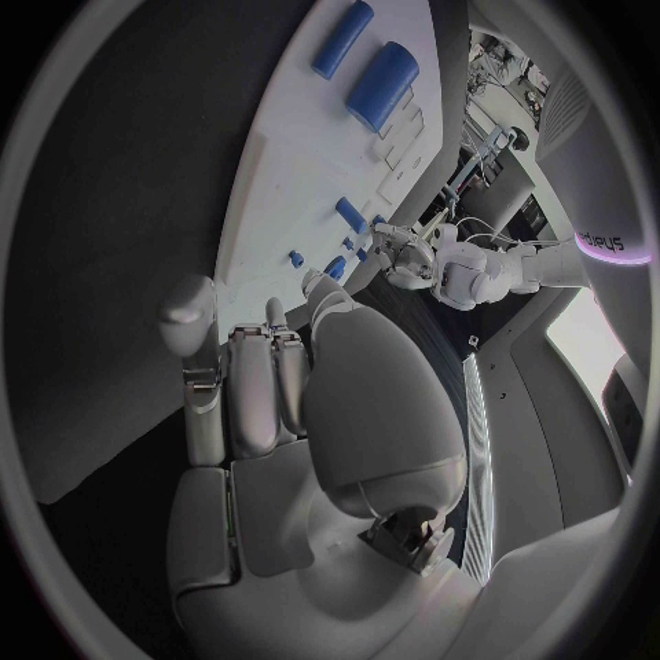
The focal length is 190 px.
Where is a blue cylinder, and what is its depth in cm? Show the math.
Position in the image: (354, 219)
Edges: (339, 200), (363, 230)
Size in pixels = √((363 − 339)² + (230 − 200)²) = 38 px
Actual size ≈ 3.9 cm
Depth = focal length × actual size ÷ size in pixels = 190 × 3.9 ÷ 38 = 19.5 cm
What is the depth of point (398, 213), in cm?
42.0
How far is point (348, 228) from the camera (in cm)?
28.3
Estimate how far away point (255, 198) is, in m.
0.11
